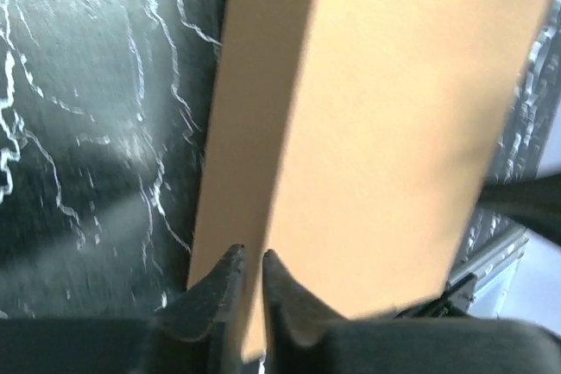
<question>Please report the distance between the fingertips and the cardboard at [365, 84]. [millimetres] Answer in JSON.</question>
<answer>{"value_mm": 85}</answer>
